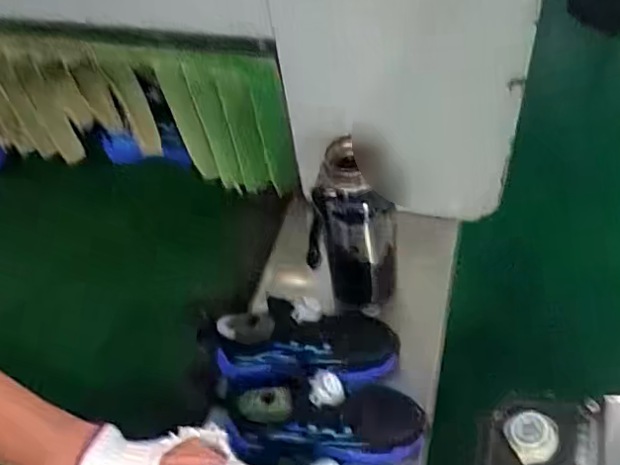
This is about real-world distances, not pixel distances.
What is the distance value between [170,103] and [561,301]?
4.628ft

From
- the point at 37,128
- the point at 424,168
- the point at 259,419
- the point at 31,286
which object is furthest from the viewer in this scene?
the point at 31,286

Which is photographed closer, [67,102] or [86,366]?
[67,102]

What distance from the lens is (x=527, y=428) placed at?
0.464 metres

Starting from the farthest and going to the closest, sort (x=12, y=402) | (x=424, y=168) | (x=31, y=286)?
(x=31, y=286) → (x=424, y=168) → (x=12, y=402)

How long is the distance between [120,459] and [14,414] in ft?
0.269

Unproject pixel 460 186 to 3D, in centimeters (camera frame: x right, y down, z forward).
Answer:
(19.4, -5.9, 75.7)

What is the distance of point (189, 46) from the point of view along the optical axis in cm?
70.4

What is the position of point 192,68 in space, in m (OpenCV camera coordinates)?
(-0.145, -0.202, 0.742)

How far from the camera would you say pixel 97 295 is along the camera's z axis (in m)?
1.109

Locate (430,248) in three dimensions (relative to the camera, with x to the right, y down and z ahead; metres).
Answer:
(0.172, 0.023, 0.839)

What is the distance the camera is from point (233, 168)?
2.794 feet

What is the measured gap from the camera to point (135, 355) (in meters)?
1.124

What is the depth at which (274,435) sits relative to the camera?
0.588 metres

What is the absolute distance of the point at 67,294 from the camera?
1.106 meters

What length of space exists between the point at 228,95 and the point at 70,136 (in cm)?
28.6

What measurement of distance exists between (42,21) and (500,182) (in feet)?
1.950

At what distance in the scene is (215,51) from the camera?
70.5 centimetres

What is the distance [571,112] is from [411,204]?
3.275 ft

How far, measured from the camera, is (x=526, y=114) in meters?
1.515

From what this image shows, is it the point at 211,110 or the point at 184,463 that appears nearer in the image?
the point at 184,463

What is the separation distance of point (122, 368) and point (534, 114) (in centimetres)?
117.0

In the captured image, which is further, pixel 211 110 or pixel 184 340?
pixel 184 340
